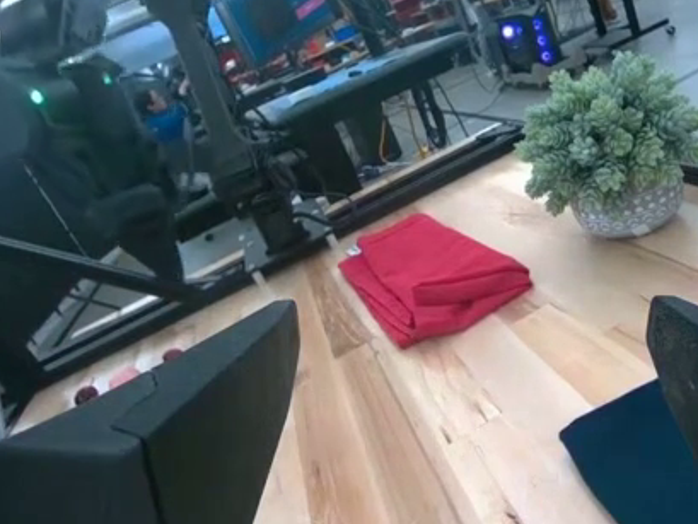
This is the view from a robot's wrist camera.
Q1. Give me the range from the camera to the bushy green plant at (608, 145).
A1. The depth is 401 millimetres.

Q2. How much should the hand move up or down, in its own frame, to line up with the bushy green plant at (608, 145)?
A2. It's 33 millimetres down.

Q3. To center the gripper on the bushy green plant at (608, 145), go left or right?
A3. Right, that's it.

